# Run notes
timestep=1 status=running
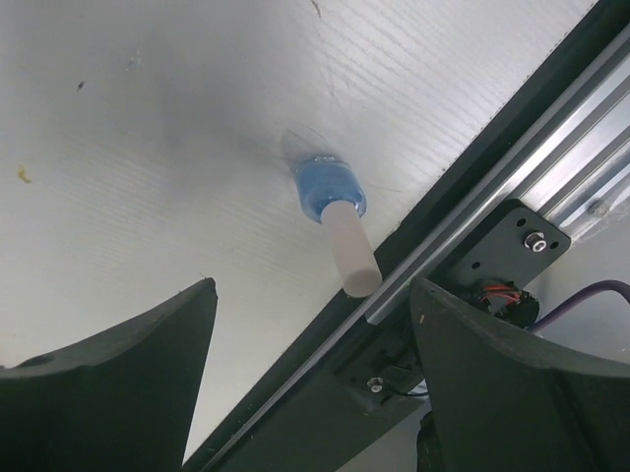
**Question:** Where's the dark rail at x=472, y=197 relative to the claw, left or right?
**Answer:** Right

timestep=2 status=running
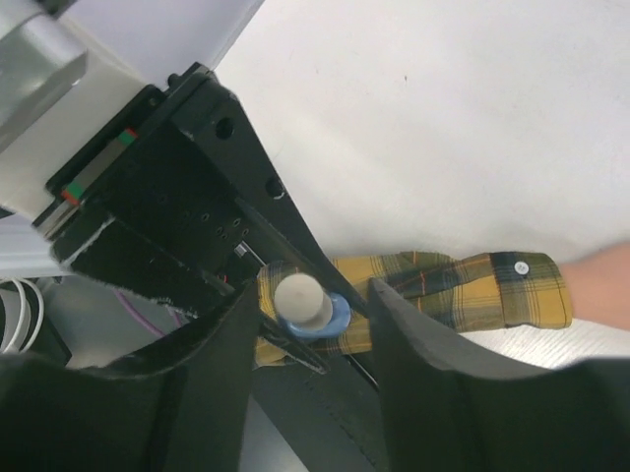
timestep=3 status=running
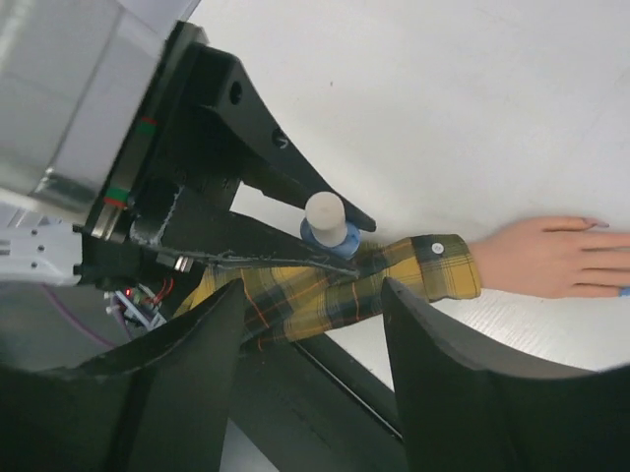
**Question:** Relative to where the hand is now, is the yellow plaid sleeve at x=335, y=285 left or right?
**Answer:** Right

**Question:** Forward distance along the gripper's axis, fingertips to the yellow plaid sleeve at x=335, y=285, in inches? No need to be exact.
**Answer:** 6 inches

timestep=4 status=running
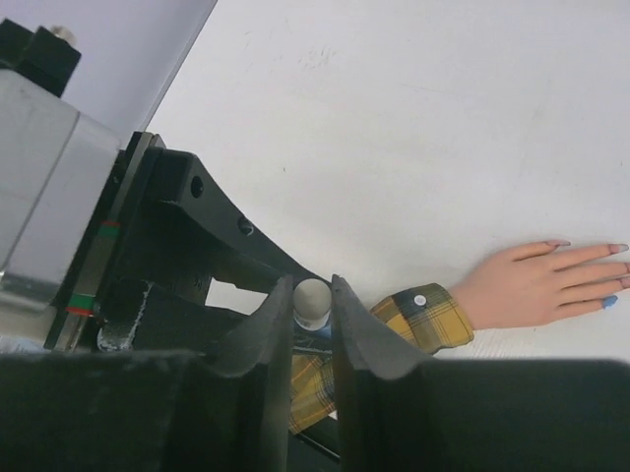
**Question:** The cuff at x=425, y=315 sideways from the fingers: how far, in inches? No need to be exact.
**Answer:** 5 inches to the right

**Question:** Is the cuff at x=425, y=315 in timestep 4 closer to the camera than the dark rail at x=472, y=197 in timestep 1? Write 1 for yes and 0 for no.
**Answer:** 0

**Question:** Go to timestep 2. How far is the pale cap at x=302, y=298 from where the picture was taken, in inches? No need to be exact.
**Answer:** 6 inches

